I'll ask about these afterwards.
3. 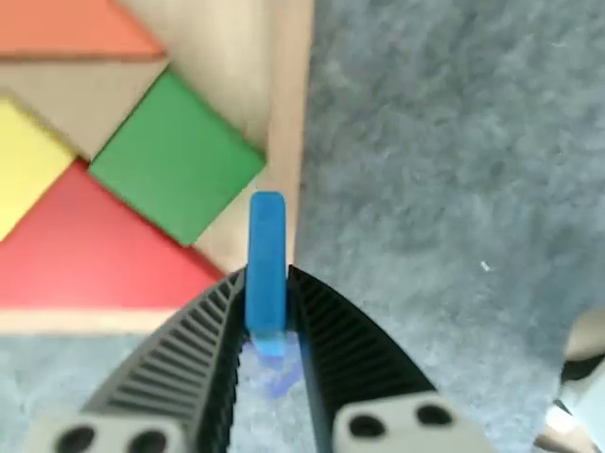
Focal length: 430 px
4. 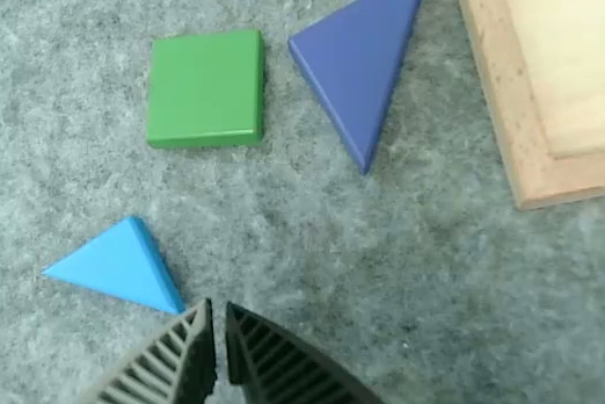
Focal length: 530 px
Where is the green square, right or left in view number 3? left
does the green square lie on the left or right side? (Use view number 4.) left
